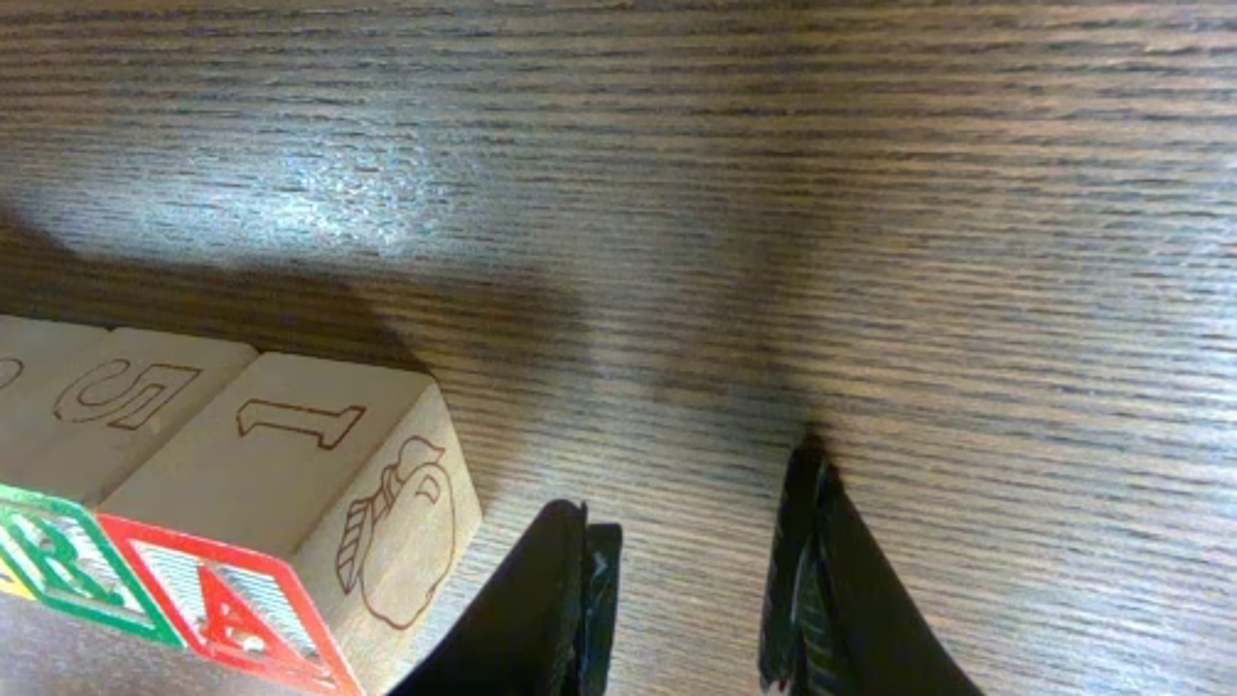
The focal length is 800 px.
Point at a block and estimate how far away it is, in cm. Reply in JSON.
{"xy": [293, 522], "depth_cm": 8.9}
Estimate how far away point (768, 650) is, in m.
0.10
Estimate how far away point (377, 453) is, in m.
0.10
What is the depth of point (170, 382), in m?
0.11
